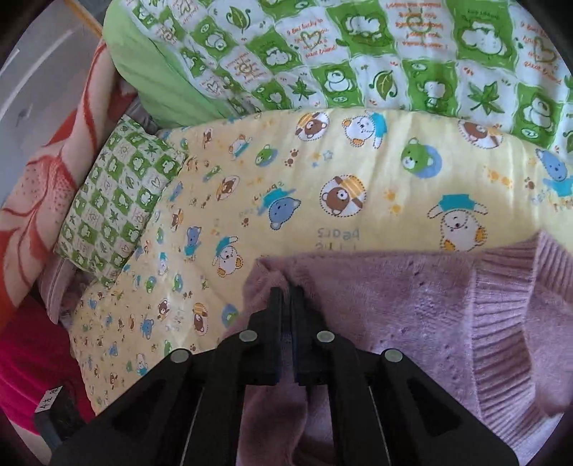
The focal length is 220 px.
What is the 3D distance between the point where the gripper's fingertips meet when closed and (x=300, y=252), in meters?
0.04

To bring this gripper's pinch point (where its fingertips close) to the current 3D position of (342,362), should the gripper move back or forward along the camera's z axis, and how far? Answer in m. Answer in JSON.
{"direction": "back", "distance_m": 0.068}

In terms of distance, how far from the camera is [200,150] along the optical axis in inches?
12.78

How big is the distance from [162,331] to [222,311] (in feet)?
0.42

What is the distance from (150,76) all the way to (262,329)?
0.46 m

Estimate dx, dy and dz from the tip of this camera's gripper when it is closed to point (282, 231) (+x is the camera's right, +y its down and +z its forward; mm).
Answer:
(-3, -41, 44)

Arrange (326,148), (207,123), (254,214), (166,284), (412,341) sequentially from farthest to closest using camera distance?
(207,123) → (166,284) → (254,214) → (326,148) → (412,341)

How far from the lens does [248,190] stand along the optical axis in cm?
21.6

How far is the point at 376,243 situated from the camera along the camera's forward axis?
0.13 metres

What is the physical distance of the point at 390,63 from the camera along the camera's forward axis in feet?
0.37

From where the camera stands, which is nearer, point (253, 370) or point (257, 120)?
point (253, 370)

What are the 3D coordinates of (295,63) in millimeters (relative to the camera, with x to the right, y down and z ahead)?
(11, -163, 161)

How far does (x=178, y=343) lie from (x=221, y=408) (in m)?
0.22

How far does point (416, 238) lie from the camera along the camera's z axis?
0.11m

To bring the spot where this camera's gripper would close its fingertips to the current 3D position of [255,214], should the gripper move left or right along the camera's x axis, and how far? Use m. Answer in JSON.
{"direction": "left", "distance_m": 0.027}

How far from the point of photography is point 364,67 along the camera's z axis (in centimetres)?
13.1

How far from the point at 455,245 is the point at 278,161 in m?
0.17

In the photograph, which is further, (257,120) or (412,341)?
(257,120)

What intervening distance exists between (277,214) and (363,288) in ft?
0.33

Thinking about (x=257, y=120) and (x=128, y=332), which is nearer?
(x=257, y=120)

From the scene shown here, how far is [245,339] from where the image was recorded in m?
0.07

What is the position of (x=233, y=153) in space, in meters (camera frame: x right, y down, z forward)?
(-0.063, -0.103, 0.256)

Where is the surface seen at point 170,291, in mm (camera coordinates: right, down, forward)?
(-152, 72, 261)

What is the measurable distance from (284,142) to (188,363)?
0.20 m

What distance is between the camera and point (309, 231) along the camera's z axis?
160 mm

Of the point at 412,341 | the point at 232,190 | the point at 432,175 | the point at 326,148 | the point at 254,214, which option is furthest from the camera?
the point at 232,190

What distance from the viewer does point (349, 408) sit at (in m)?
0.04
